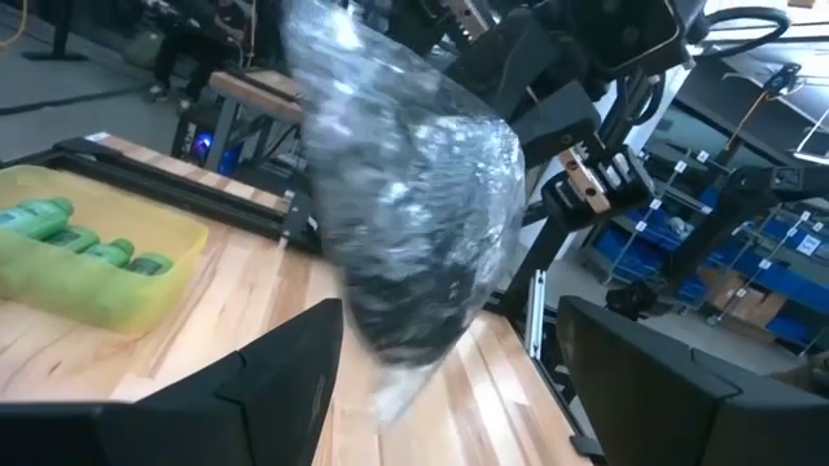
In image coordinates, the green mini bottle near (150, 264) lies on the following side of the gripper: left.
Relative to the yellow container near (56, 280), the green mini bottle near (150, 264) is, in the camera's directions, 3.1 centimetres to the right, 0.8 centimetres up and 7.6 centimetres forward.
